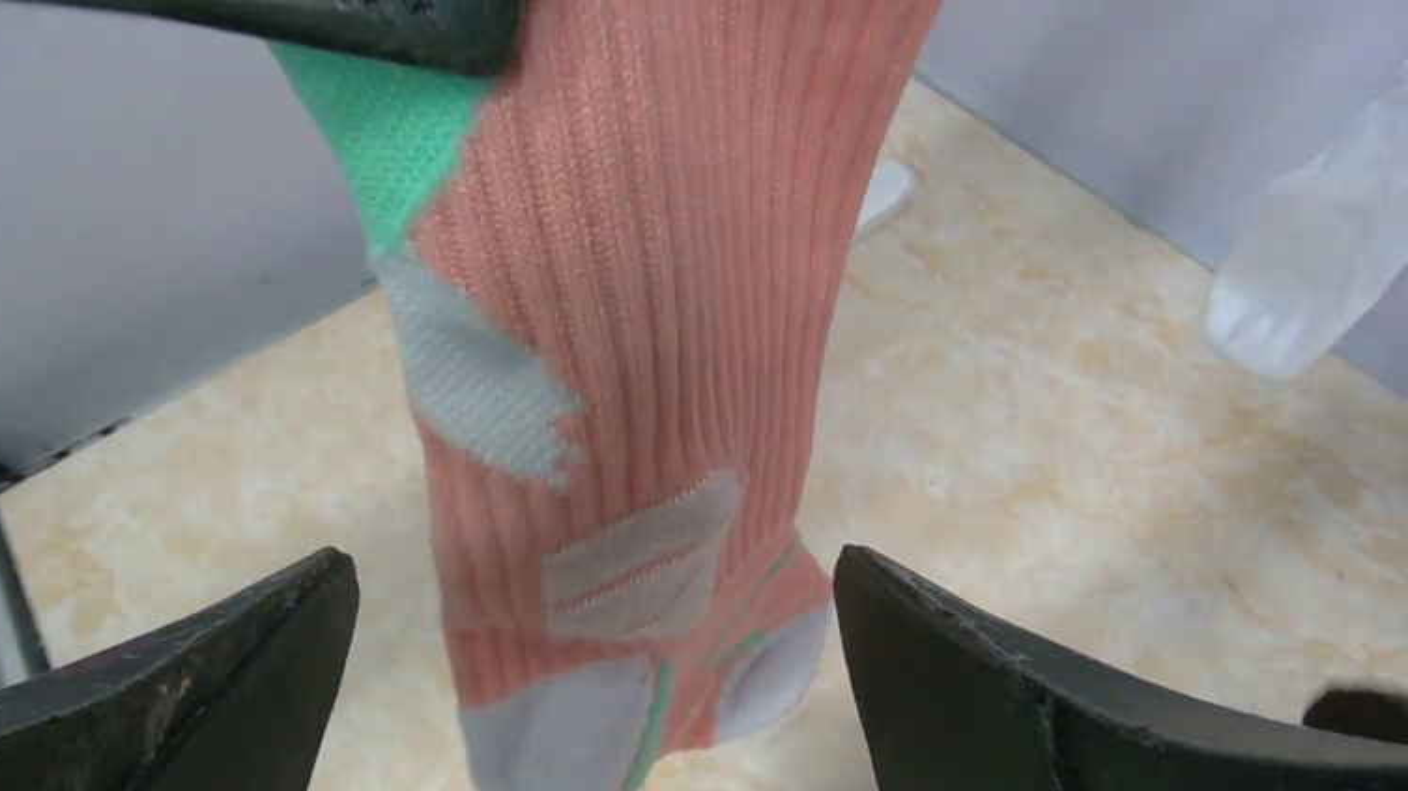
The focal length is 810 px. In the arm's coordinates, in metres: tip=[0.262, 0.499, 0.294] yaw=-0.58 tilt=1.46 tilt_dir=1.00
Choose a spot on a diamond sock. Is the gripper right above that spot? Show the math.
Diamond sock: pixel (612, 197)
Spot straight below the gripper: (594, 565)
Error right in the picture ≈ 0.007 m
Error up in the picture ≈ 0.001 m
Picture right, in the arm's axes = (cos(yaw), sin(yaw)) = (cos(-0.58), sin(-0.58)) = (0.836, -0.548)
Picture up, in the arm's axes = (-sin(yaw), cos(yaw)) = (0.548, 0.836)
Move = error right × picture right + error up × picture up = 0.007 × (0.836, -0.548) + 0.001 × (0.548, 0.836) = (0.006, -0.003) m
New position = tip + move = (0.262, 0.499) + (0.006, -0.003) = (0.268, 0.496) m
Length of the move = √(0.006² + (-0.003)²) = 0.007 m
Lined up (within 0.02 m)? 0.007 < 0.02, so yes
